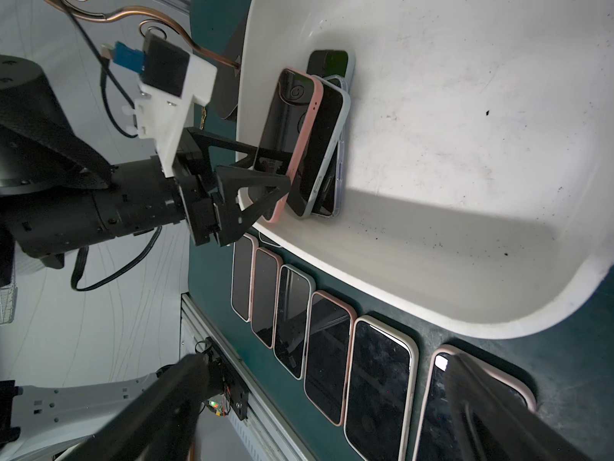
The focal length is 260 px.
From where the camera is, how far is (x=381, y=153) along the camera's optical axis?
27.3cm

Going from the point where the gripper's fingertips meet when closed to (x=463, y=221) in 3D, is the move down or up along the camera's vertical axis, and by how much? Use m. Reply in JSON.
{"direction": "up", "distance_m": 0.056}

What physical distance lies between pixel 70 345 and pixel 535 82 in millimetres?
963

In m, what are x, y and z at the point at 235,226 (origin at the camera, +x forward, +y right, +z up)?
(0.236, -0.063, 0.004)

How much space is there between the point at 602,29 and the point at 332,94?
200 millimetres

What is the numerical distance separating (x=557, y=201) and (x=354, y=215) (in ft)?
0.572

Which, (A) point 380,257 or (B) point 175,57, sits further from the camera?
(A) point 380,257

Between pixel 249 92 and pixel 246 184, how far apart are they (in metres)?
0.158

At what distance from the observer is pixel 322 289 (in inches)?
13.77

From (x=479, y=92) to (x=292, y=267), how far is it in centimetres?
29.0

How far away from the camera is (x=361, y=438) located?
300 millimetres

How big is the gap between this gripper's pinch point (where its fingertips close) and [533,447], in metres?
0.061

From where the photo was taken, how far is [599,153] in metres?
0.155

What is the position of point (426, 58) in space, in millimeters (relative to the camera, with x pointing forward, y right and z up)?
(235, 113, 150)

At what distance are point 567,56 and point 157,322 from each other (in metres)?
0.930

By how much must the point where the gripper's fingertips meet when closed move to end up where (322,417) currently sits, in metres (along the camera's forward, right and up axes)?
(0.262, 0.017, -0.189)

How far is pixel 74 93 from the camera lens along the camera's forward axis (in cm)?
58.4

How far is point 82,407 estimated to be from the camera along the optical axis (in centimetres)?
37.7

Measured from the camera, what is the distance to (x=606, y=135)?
15.3cm

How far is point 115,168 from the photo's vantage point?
0.216 m

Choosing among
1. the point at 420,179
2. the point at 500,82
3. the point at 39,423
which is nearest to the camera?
the point at 500,82

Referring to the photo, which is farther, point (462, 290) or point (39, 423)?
point (39, 423)

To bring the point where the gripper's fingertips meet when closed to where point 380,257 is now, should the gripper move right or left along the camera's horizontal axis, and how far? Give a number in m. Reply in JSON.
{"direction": "right", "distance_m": 0.066}

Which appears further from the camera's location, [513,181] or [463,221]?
[463,221]

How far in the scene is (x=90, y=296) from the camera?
66.8cm

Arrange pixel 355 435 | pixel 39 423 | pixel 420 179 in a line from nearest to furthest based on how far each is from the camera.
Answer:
pixel 420 179
pixel 355 435
pixel 39 423

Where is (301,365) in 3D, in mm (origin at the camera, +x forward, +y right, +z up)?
(379, -7, -182)
